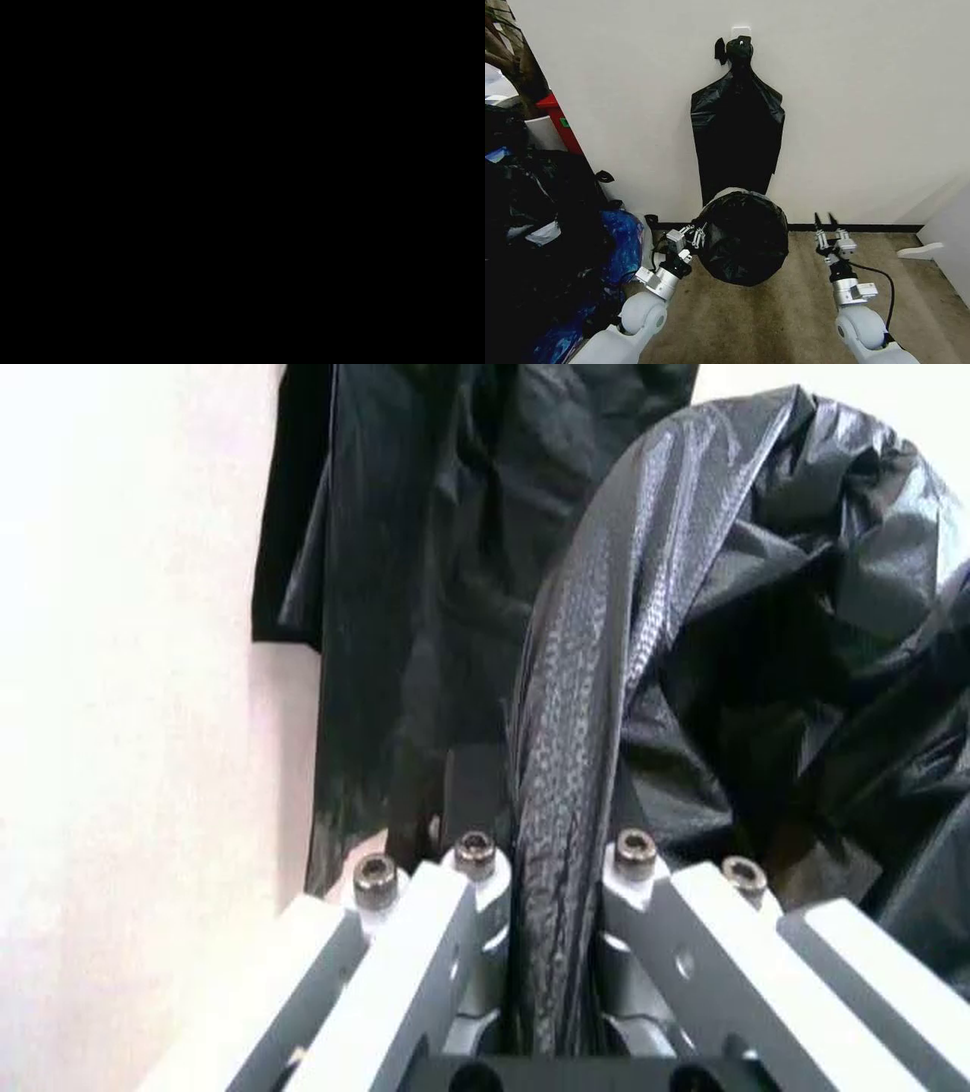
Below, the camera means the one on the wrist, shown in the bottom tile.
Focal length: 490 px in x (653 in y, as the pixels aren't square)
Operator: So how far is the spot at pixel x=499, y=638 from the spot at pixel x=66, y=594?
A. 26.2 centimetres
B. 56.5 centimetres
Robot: A
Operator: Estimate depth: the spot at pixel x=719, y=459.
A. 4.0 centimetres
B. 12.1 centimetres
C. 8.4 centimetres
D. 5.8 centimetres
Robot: B
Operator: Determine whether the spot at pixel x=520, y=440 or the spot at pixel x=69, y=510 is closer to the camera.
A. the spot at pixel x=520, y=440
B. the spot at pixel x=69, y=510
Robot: B
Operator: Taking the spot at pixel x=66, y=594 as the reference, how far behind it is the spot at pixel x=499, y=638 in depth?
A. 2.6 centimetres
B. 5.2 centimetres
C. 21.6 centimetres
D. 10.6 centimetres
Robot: D
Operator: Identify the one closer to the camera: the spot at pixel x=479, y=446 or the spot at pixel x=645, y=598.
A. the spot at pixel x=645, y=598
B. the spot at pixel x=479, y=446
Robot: A
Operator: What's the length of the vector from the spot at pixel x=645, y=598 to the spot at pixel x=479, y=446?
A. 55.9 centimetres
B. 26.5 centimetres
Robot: B
